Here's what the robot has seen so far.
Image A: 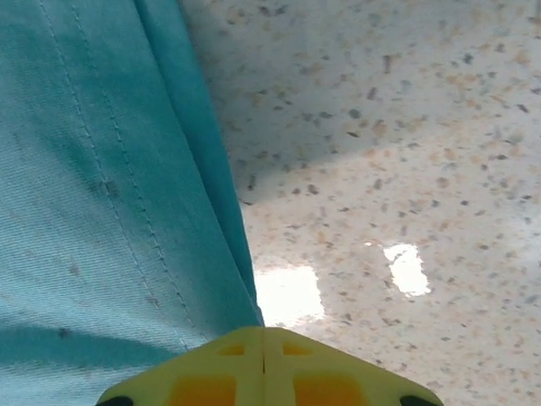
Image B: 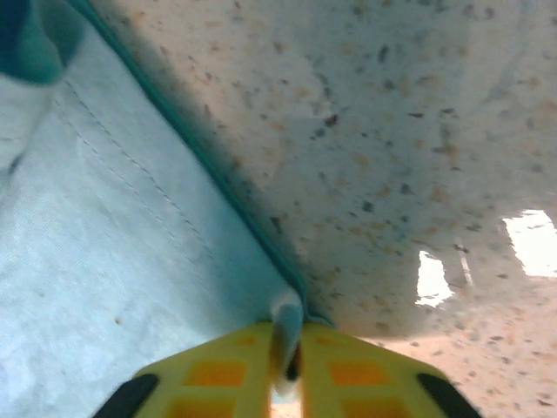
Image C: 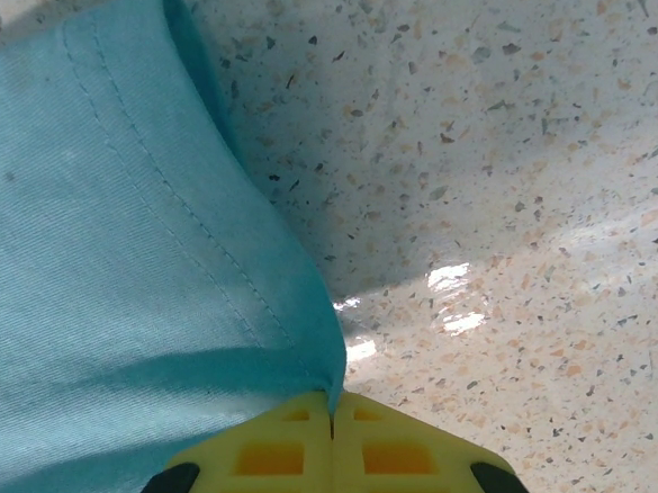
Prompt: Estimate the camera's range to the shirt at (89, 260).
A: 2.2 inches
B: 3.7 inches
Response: B

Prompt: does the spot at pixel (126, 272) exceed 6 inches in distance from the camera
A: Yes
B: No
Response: B

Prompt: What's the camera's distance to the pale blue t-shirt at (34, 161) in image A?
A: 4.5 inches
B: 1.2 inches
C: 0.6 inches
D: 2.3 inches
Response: A

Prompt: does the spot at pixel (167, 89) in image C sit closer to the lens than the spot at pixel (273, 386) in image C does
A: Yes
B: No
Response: A

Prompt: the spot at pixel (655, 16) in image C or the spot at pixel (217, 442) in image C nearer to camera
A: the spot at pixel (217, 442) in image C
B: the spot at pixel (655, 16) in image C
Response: A

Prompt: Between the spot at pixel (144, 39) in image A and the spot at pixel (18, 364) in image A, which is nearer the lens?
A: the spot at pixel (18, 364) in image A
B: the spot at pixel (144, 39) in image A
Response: B

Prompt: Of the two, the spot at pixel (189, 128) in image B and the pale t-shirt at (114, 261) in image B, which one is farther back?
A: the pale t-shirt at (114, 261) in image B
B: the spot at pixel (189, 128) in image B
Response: A

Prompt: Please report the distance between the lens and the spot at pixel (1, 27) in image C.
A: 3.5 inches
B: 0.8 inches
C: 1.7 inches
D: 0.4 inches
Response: A

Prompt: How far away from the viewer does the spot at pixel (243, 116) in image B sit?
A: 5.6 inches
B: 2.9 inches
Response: B

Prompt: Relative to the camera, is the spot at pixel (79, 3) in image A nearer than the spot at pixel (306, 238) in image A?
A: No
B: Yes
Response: B

